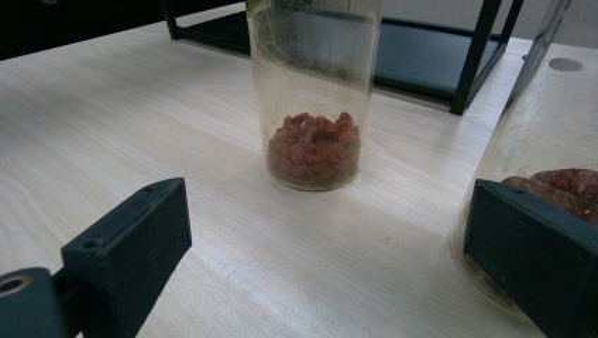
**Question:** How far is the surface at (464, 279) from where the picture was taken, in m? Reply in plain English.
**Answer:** The depth of the surface at (464, 279) is 0.140 metres.

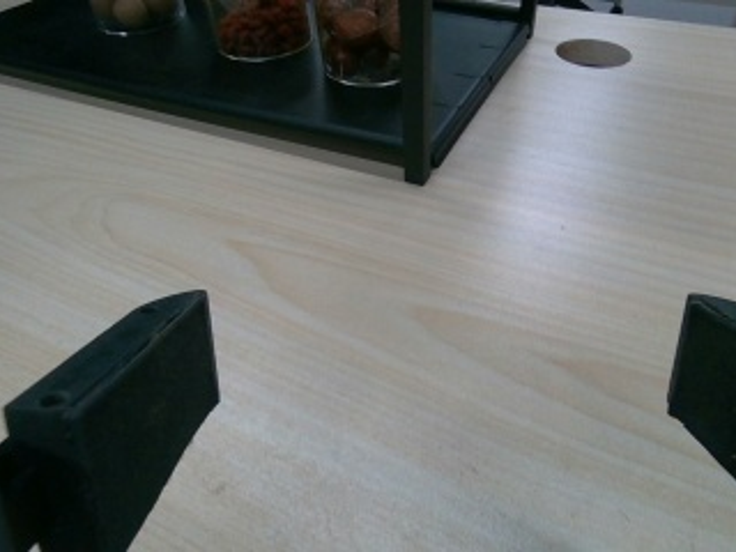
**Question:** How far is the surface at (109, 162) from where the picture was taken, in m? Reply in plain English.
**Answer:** The depth of the surface at (109, 162) is 0.266 metres.

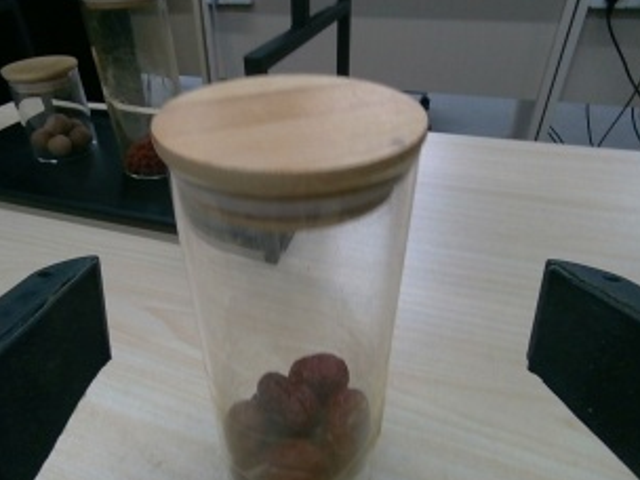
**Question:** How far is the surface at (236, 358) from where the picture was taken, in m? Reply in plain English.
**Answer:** The depth of the surface at (236, 358) is 0.131 metres.

